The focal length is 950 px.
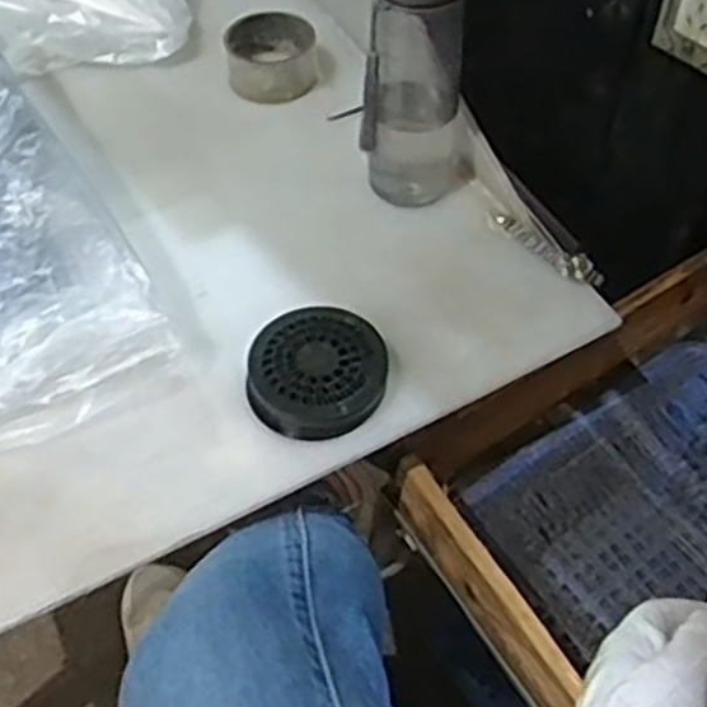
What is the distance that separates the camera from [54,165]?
70.8cm

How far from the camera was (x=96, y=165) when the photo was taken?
2.703ft

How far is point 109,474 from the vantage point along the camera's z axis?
0.65 meters

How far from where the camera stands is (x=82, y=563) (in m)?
0.61

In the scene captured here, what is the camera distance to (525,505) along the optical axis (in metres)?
0.79

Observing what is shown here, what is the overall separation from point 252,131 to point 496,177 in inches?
8.90

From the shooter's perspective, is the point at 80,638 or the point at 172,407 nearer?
the point at 172,407

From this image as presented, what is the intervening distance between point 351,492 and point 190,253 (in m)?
0.24

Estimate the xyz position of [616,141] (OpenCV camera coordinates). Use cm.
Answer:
(24.0, -19.3, 85.0)

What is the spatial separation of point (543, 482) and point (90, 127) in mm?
510

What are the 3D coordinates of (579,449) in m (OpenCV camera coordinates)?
(0.200, 0.084, 0.840)

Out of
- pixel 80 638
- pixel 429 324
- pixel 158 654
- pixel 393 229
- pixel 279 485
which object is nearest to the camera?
pixel 158 654

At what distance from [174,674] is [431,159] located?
1.637 feet

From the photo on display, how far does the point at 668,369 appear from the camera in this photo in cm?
88.4

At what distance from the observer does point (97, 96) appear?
87.8 cm

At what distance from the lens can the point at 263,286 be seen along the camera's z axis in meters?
0.75

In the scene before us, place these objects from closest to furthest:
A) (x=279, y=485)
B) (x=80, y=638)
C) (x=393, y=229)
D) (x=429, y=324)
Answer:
(x=279, y=485) → (x=429, y=324) → (x=393, y=229) → (x=80, y=638)

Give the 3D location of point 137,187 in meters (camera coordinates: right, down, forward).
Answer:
(-0.186, -0.143, 0.810)

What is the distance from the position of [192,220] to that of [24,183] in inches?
5.57

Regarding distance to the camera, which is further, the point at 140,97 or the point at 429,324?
the point at 140,97

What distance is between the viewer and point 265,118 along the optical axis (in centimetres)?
85.3

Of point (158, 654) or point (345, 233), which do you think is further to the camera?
point (345, 233)

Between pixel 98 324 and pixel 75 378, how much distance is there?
47 mm
